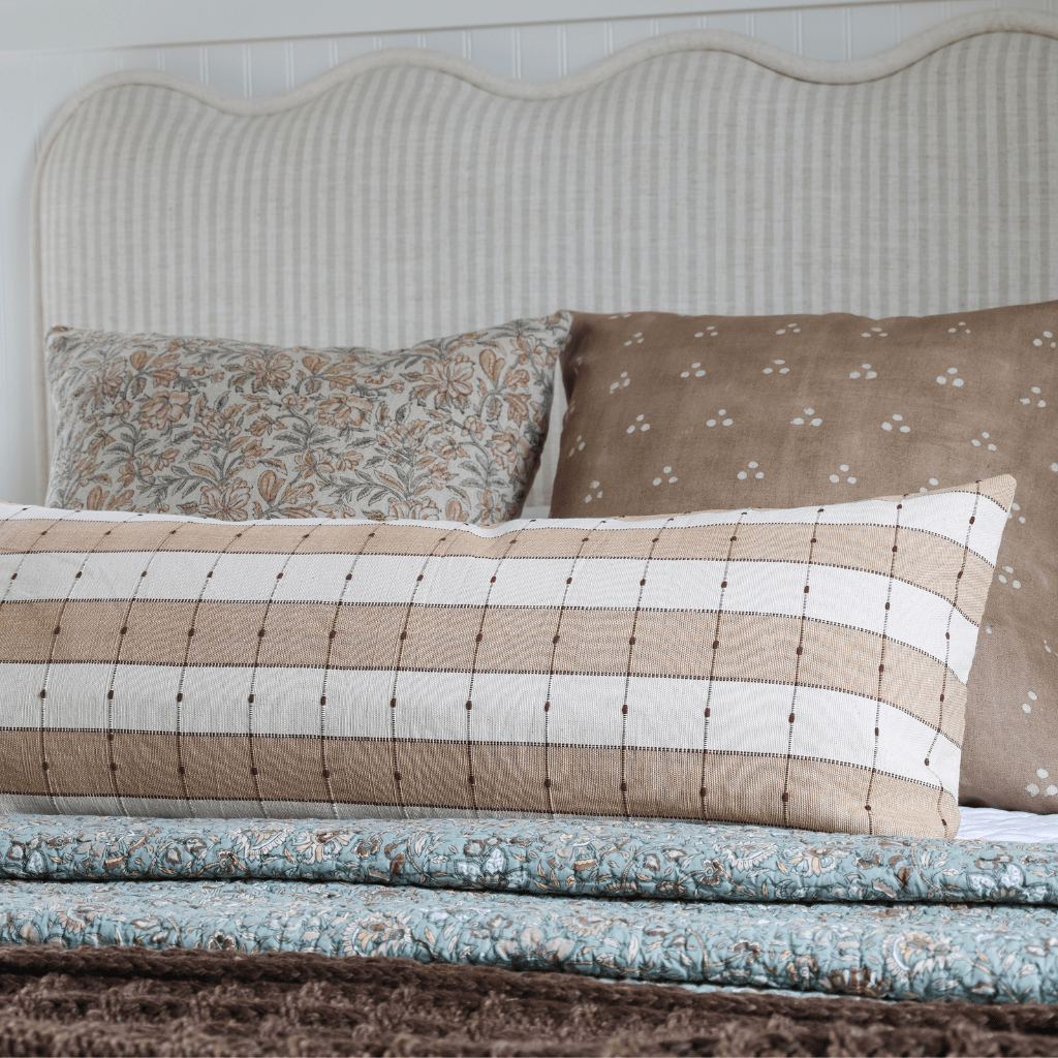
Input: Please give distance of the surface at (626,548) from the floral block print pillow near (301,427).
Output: 48 cm
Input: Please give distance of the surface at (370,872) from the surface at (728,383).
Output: 68 cm
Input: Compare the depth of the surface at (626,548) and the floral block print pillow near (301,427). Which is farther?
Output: the floral block print pillow near (301,427)
